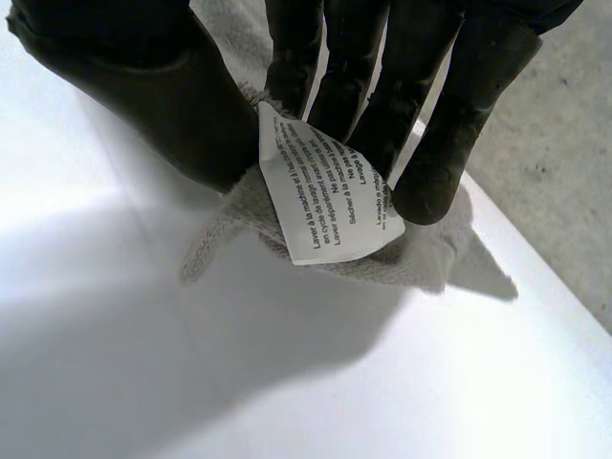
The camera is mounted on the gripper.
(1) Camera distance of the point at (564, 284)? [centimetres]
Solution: Its depth is about 51.8 cm.
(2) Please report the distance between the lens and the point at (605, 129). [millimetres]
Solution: The point at (605, 129) sits about 475 mm away.
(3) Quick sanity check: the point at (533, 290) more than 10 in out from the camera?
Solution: yes
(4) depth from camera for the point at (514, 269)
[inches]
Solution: I'd estimate 16.8 in.
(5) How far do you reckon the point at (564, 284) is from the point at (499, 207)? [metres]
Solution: Best guess: 0.135 m.
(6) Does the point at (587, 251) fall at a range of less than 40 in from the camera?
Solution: yes
